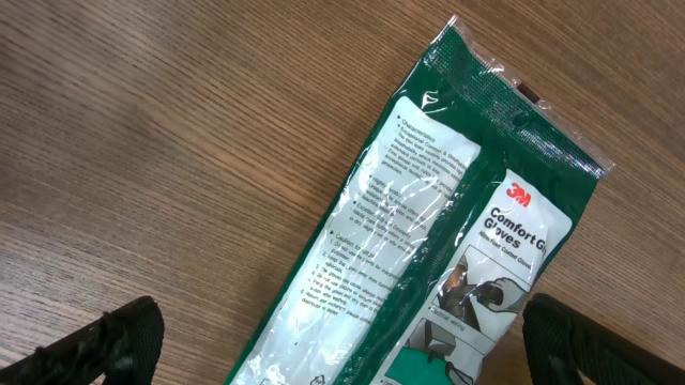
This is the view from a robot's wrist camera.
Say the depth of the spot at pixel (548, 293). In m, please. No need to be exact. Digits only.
0.22
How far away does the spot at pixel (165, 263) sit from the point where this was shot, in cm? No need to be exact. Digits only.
17
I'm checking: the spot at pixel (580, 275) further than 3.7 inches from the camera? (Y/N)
Y
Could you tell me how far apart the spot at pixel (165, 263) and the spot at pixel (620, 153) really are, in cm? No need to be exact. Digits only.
28
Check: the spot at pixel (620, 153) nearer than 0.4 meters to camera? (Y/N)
Y
